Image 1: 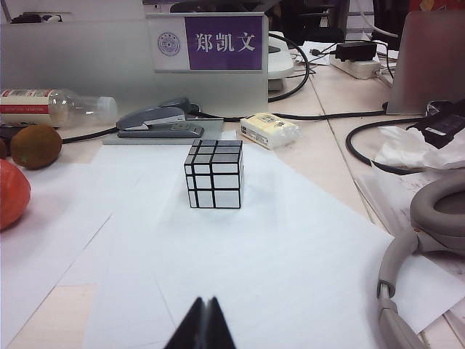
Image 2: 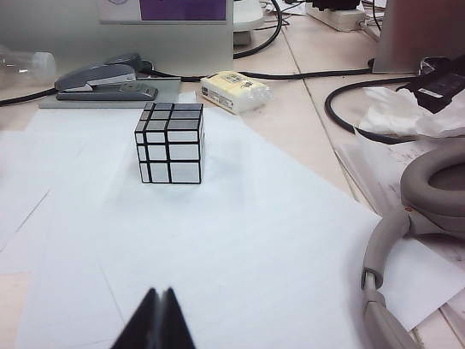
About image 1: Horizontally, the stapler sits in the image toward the left.
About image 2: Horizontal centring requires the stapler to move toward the right.
